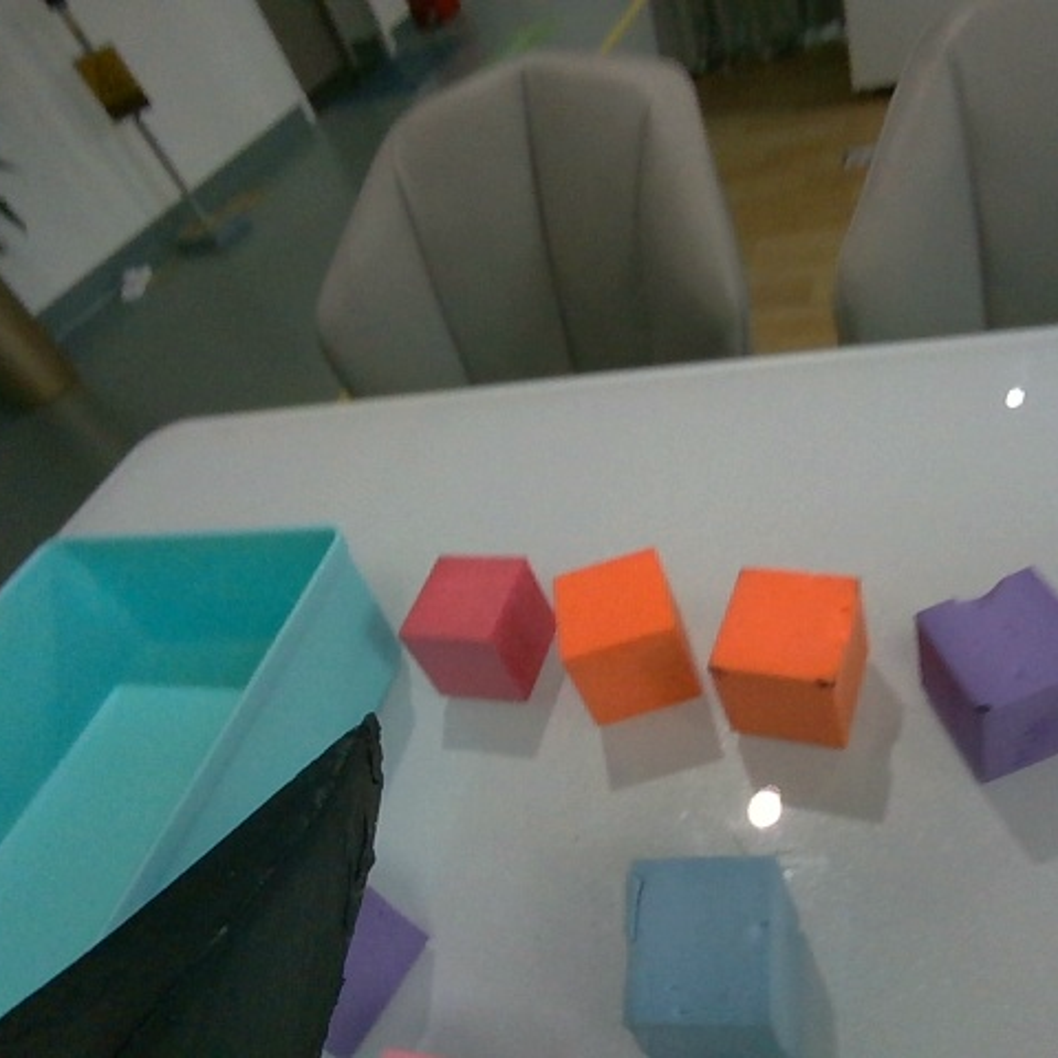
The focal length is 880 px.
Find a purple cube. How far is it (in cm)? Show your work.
Location: (1017, 673)
Edge pixels: (984, 596), (1052, 754)
Size in the image = sqrt((1052 - 984)^2 + (754 - 596)^2) = 172 px
Actual size: about 7.7 cm
Depth = focal length * actual size / size in the image = 880 * 7.7 / 172 = 39.4 cm
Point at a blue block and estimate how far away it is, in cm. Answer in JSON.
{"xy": [713, 926], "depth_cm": 32.4}
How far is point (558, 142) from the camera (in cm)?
89.0
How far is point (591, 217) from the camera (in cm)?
89.6
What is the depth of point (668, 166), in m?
0.801
